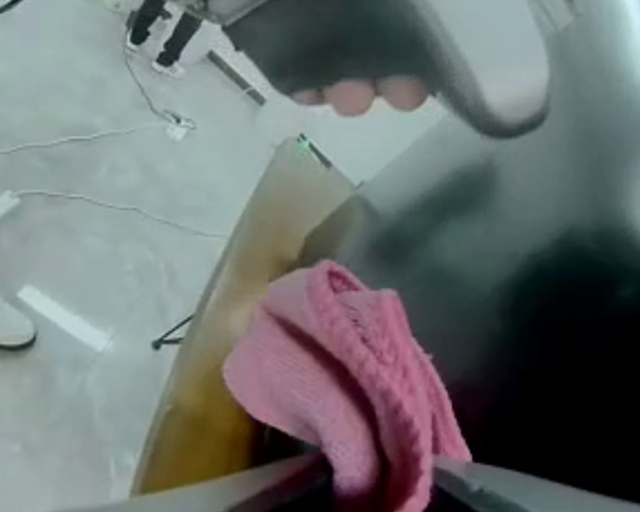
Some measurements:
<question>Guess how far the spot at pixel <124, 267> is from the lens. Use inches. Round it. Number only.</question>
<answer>46</answer>
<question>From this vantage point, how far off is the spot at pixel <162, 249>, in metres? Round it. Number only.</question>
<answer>1.34</answer>
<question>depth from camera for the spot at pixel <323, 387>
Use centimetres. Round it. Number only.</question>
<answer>9</answer>
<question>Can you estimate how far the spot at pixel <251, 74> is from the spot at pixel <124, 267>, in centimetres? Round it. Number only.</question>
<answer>265</answer>
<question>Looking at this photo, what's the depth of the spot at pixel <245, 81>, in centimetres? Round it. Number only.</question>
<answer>316</answer>
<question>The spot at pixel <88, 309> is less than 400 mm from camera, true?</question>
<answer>no</answer>
